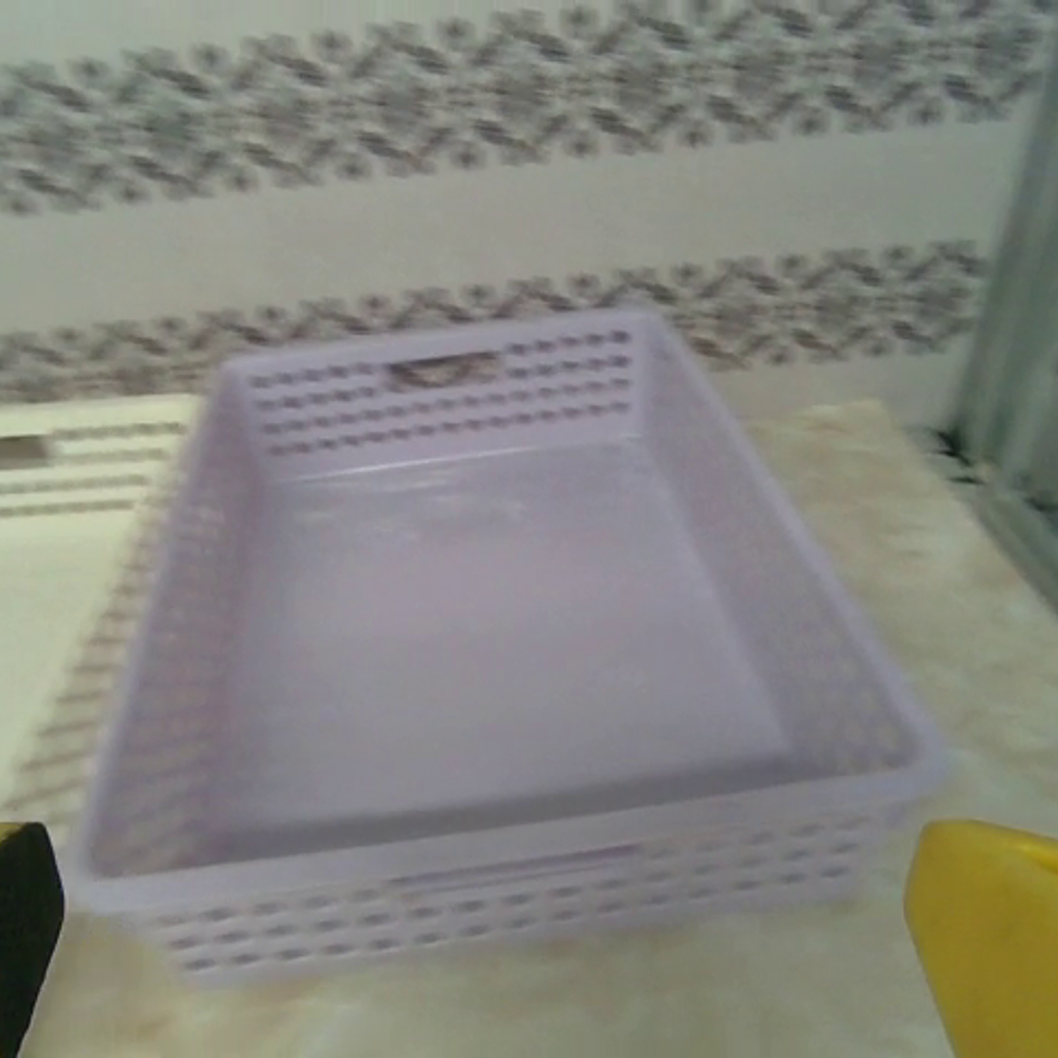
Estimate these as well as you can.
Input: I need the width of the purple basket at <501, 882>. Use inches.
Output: 10 in
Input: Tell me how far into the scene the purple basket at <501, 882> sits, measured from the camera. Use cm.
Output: 26 cm
